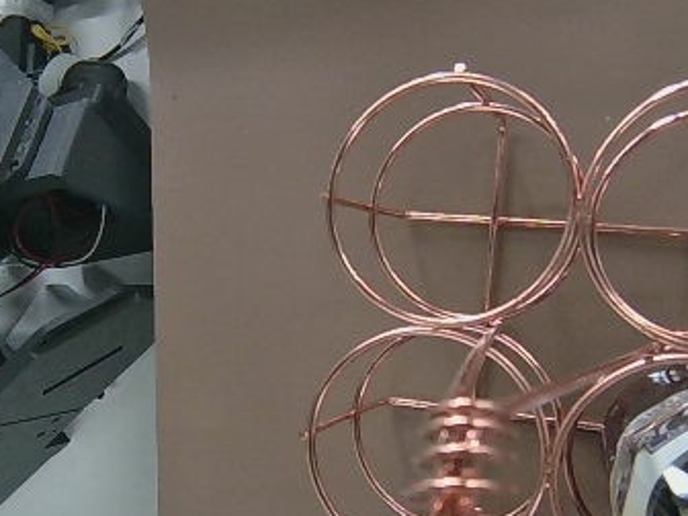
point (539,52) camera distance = 44.2 cm.
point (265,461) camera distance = 47.0 cm.
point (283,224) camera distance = 47.3 cm.
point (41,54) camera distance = 60.6 cm.
